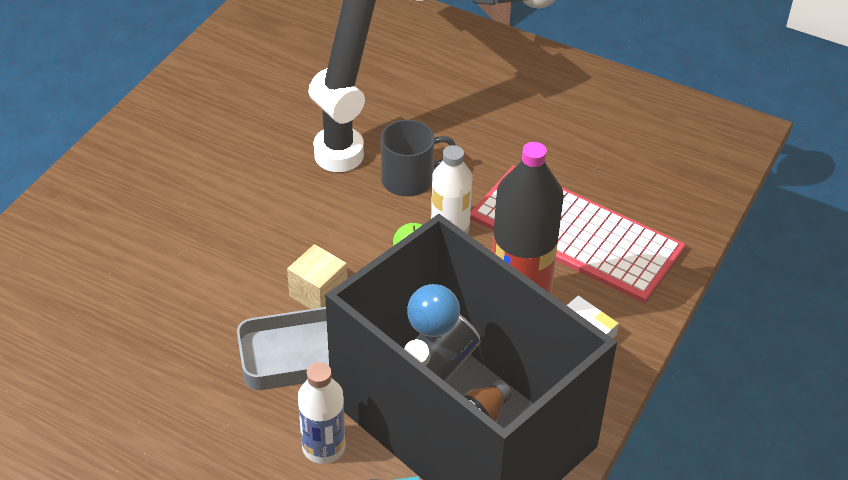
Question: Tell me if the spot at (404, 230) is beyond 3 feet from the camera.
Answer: Yes.

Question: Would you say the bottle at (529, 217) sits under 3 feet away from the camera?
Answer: No.

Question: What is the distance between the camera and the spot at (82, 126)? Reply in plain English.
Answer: I'd say 10.3 feet.

